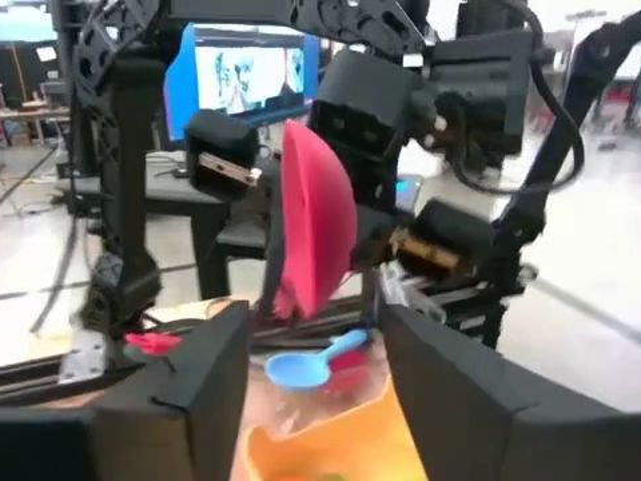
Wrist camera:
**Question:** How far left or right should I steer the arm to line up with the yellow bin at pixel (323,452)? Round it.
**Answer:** 3 centimetres right

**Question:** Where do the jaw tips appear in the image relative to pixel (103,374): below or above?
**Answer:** above

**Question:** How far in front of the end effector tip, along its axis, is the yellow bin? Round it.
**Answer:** 24 centimetres

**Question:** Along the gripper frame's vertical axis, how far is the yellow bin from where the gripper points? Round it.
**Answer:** 29 centimetres down

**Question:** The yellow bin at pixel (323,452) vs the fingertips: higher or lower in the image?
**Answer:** lower

